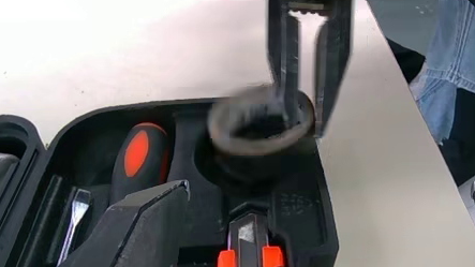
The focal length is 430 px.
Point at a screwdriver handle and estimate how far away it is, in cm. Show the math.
Position in the image: (142, 162)
Edge pixels: (115, 160), (166, 168)
Apparent size = √((166 − 115)² + (168 − 160)²) = 52 px
True size ≈ 2.6 cm
Depth = focal length × true size ÷ apparent size = 430 × 2.6 ÷ 52 = 21.5 cm
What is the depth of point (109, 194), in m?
0.211
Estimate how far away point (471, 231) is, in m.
0.209
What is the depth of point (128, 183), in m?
0.206
